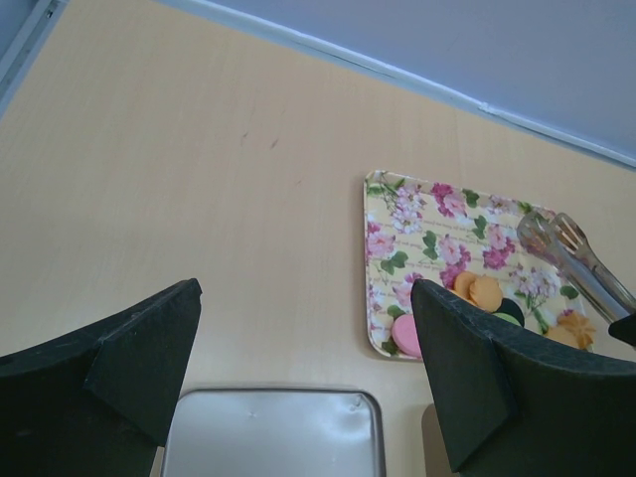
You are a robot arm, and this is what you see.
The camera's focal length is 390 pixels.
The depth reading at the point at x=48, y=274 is three hundred eighteen millimetres.
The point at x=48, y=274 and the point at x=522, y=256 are five hundred fifteen millimetres apart.
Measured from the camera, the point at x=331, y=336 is three hundred seventy-eight millimetres away.
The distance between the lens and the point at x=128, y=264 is three hundred forty-two millimetres.
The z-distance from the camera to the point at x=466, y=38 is five hundred thirteen millimetres.
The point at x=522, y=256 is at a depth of four hundred ninety-five millimetres.
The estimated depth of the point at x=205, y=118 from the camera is four hundred twenty-six millimetres.
